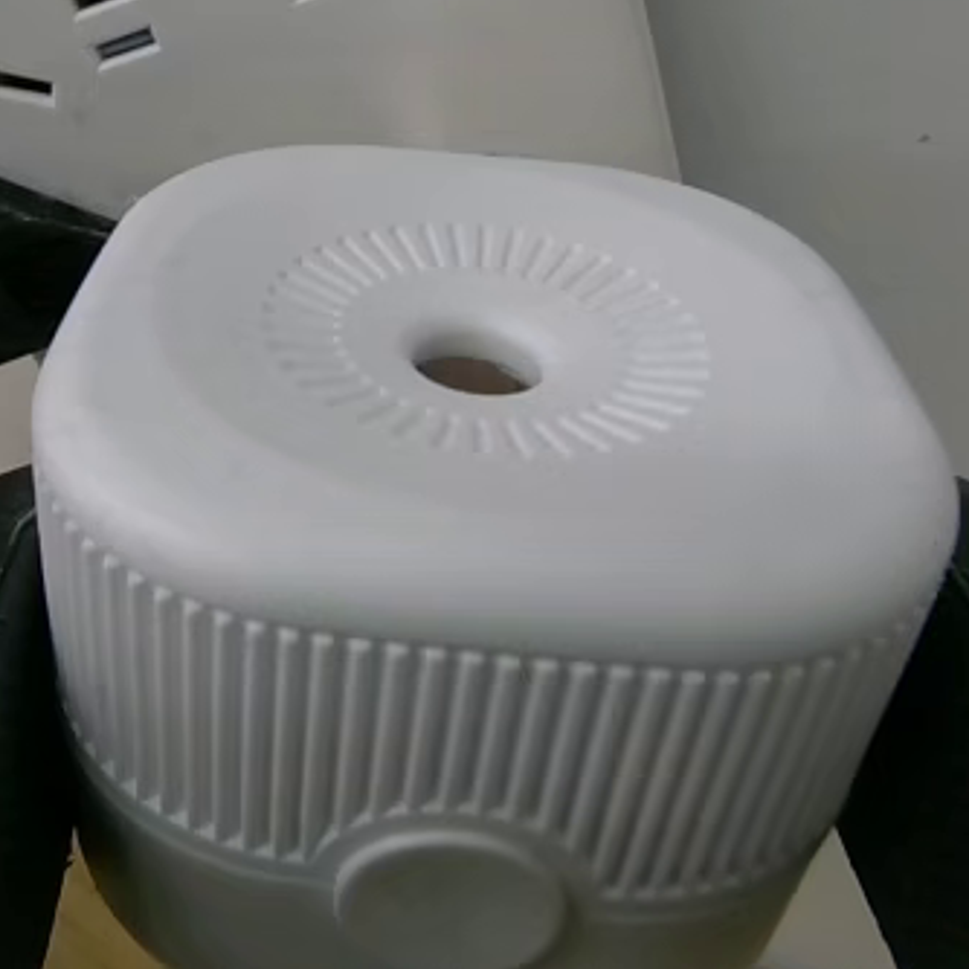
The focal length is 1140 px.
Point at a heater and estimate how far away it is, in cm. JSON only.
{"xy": [480, 561], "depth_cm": 5.9}
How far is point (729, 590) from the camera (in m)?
0.059
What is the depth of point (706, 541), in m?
0.061
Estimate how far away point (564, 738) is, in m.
0.060
